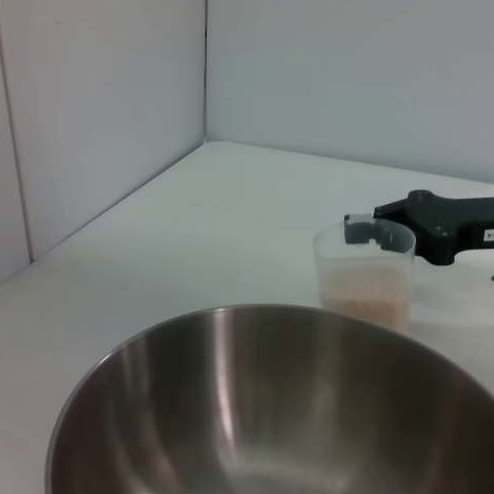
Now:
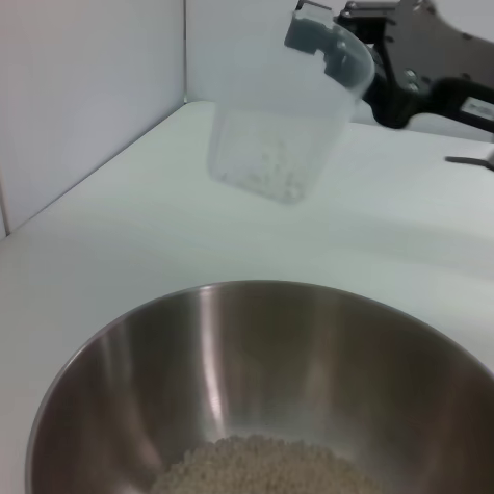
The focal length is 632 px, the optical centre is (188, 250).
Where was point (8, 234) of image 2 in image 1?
[32, 261]
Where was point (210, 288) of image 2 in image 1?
[224, 310]
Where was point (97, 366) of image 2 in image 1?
[117, 379]
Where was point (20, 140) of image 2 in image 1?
[48, 174]
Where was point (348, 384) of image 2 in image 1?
[354, 405]
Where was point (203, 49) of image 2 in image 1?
[222, 93]
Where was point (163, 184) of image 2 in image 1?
[181, 218]
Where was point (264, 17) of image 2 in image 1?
[280, 64]
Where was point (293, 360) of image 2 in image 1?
[302, 381]
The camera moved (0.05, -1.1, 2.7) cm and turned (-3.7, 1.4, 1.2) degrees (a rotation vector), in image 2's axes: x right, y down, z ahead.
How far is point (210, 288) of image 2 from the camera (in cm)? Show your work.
In image 1: (224, 310)
Lens distortion: small
Without the rotation = (224, 310) rotated by (3.7, -1.4, -1.2) degrees = (209, 268)
Shift in y = 268 - 288 = -20 px
Pixels from centre = 268 - 250 = 18 px
Depth = (focal length * move down - pixels from centre * move ahead) / shift = (632 * (-1.1) - 18 * 2.7) / (-20) = (-695.2 - 48.6) / (-20) = -743.8 / (-20) = 37.2 cm
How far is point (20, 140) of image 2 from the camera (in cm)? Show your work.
In image 1: (48, 174)
Lens distortion: small
Without the rotation = (48, 174) rotated by (3.7, -1.4, -1.2) degrees = (28, 135)
Shift in x = 28 - 20 = 8 px, too small to triangulate
Estimated depth ≈ 56.7 cm
